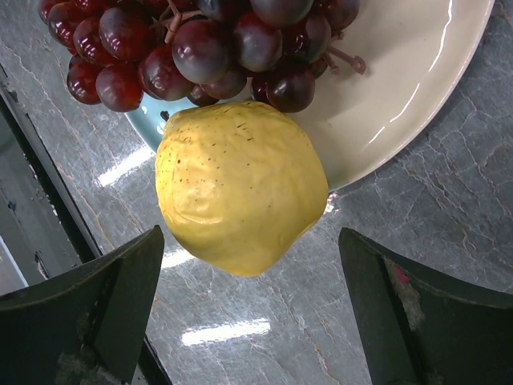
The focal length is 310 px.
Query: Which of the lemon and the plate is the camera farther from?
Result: The plate.
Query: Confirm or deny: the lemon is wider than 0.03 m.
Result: Yep.
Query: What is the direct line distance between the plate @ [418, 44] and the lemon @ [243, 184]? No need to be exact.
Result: 0.10 m.
